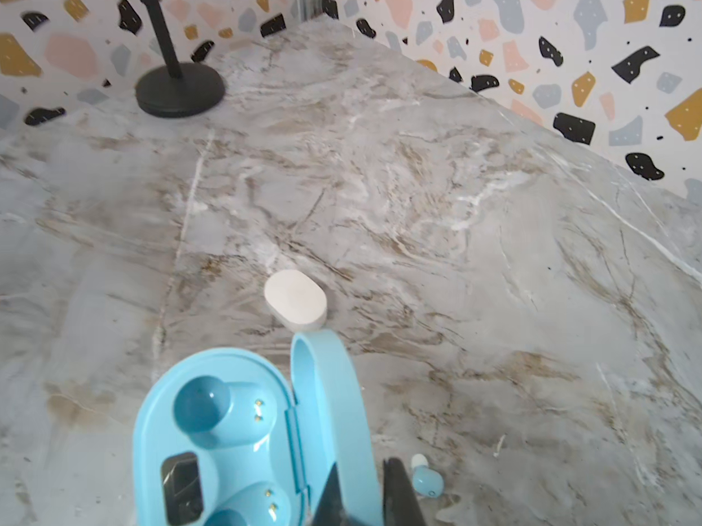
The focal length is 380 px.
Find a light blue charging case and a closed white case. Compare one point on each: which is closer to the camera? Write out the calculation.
Light blue charging case: pixel (222, 457), depth ~ 9.7 cm
Closed white case: pixel (295, 299), depth ~ 32.0 cm
Compare the depths: 9.7 < 32.0
Answer: light blue charging case
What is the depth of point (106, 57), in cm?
55.2
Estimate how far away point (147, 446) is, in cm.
9.1
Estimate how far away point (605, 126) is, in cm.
50.5
